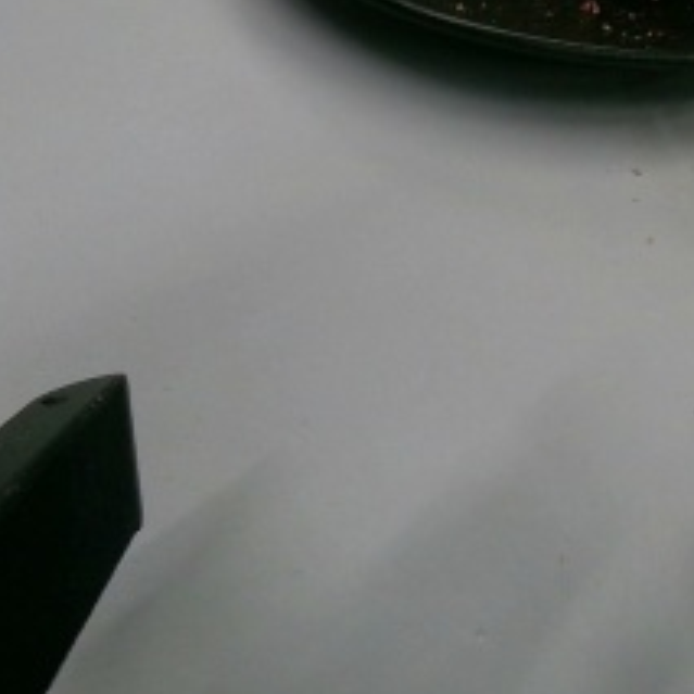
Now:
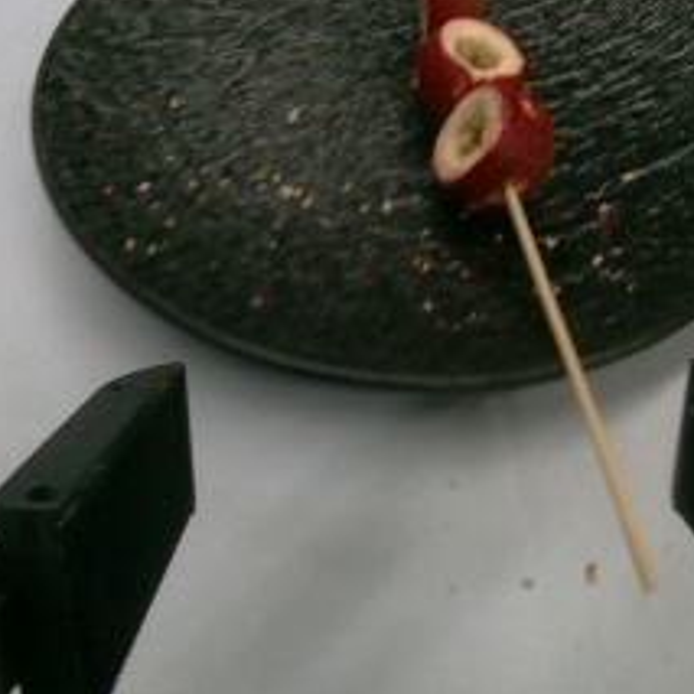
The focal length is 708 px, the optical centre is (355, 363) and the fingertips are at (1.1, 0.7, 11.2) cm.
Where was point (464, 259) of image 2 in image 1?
[627, 9]
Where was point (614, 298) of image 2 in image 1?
out of view
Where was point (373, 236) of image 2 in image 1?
out of view
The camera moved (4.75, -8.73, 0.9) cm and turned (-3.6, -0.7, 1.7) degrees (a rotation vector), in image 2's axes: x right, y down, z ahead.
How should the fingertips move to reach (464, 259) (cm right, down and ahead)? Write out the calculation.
Same point in image 1: (627, 9)
Lens distortion: small
With the camera's turn undone = (627, 9) rotated by (3.6, 0.7, -1.7) degrees = (635, -59)
Disparity in y = -59 - 259 = -318 px
Pixels from centre = -59 - 363 = -422 px
Depth = (focal length × move down - pixels from centre × move ahead) / disparity = (708 × (-8.73) - (-422) × 0.9) / (-318) = (-6180.84 - (-379.8)) / (-318) = -5801.04 / (-318) = 18.2 cm
Right of the camera = (x - centre x) × depth / focal length = (464 - 355) × 18.2 / 708 = 2.8 cm
Down from the camera = (y - centre y) × depth / focal length = (259 - 363) × 18.2 / 708 = -2.7 cm
From the fingertips = (right, down, depth) - fingertips = (2.8, -2.7, 18.2) - (1.1, 0.7, 11.2) = (1.7, -3.4, 7.0) cm
Is that point where the fingertips would close? no
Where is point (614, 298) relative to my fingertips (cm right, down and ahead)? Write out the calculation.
Same point in image 1: out of view, so can't triangulate
Estimated depth ≈ 16.6 cm
Right of the camera = (x - centre x) × depth / focal length = (614 - 355) × 16.6 / 708 = 6.1 cm
Down from the camera = (y - centre y) × depth / focal length = (298 - 363) × 16.6 / 708 = -1.5 cm
From the fingertips = (right, down, depth) - fingertips = (6.1, -1.5, 16.6) - (1.1, 0.7, 11.2) = (5.0, -2.2, 5.4) cm
Is that point where the fingertips would close? no
